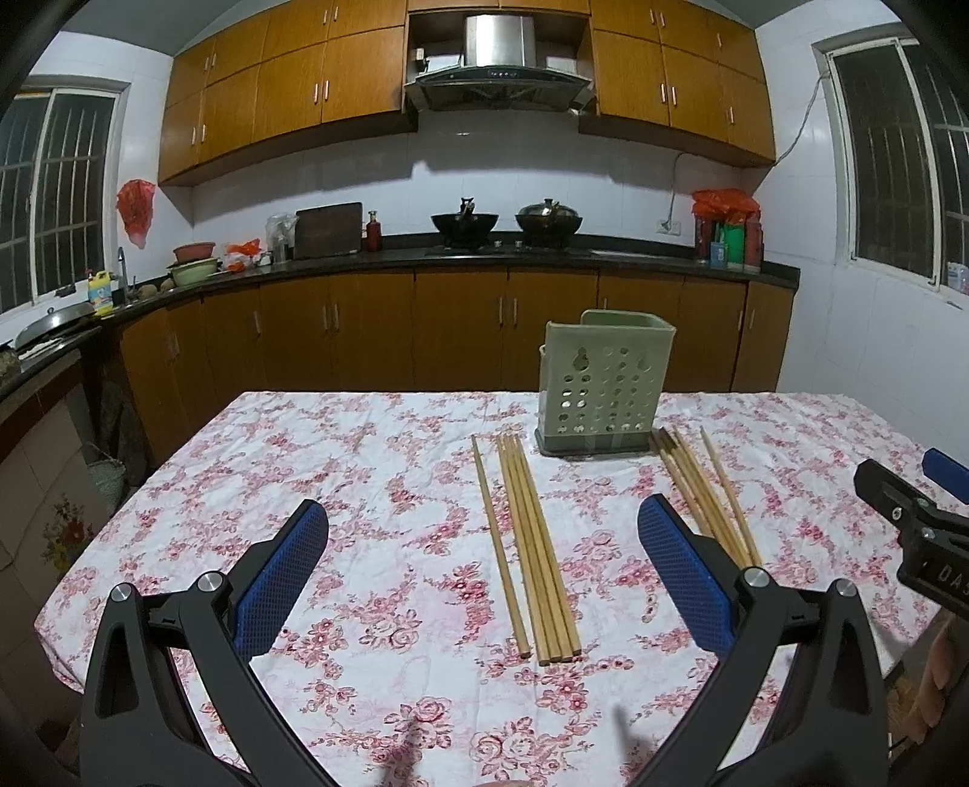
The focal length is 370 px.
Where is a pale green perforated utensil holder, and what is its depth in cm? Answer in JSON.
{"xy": [605, 384], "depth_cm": 36.2}
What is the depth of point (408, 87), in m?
1.271
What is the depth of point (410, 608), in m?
0.219
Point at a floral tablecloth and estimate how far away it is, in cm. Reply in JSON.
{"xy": [363, 473], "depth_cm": 36.2}
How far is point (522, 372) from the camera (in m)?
1.636
